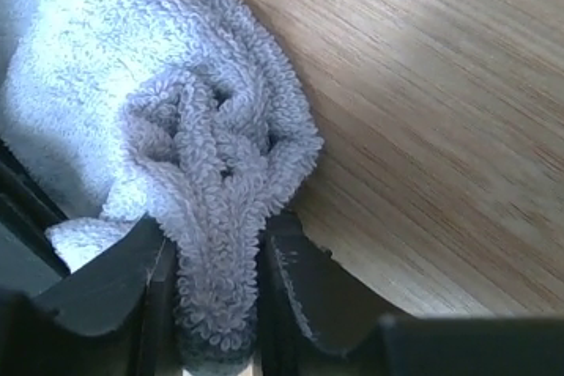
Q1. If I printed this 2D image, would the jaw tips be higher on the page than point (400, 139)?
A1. no

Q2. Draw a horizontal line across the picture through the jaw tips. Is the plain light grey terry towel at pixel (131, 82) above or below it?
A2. above

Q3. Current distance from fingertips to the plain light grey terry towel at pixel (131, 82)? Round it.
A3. 4 cm

